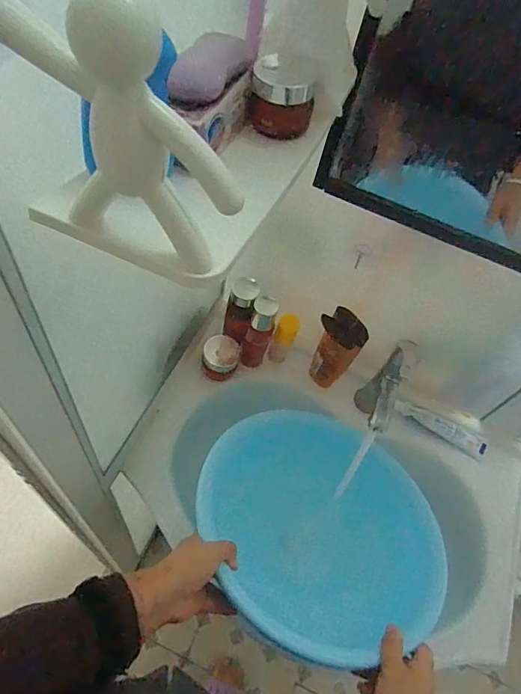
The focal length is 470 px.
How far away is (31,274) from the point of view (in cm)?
30.7

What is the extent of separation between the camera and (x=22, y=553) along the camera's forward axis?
1530mm

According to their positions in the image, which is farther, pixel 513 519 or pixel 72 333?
pixel 513 519

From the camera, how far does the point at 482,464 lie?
2.666 ft

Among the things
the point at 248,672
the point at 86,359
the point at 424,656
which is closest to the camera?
the point at 86,359

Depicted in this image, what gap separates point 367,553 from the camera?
2.188 ft

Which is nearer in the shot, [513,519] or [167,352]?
[167,352]

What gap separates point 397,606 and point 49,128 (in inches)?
24.90

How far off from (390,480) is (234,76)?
2.066ft

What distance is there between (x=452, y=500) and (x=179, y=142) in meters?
0.784

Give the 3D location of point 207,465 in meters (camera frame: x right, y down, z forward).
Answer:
(-0.072, 0.162, 0.648)

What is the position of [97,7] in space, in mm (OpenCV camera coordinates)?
(-59, -123, 172)

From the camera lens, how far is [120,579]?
0.444 metres

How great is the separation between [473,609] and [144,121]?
807 mm

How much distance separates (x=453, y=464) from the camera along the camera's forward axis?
82.7 centimetres

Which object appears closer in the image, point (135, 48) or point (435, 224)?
point (135, 48)

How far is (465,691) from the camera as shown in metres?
1.327

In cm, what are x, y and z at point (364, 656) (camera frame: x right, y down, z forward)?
(11.6, 34.4, 52.6)

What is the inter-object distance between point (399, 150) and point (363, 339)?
46.4 centimetres

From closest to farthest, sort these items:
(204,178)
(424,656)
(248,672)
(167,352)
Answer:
(204,178), (424,656), (167,352), (248,672)

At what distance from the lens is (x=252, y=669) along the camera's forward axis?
4.165 ft

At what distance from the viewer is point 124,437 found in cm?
66.8

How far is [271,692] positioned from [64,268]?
1340 millimetres
